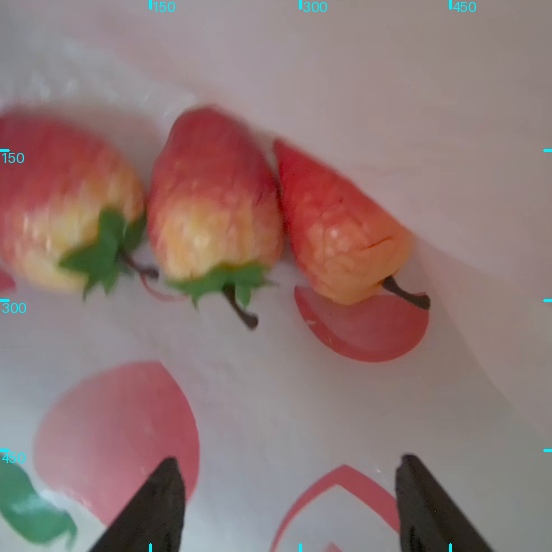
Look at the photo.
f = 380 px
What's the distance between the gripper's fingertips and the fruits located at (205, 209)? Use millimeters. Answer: roughly 102 millimeters
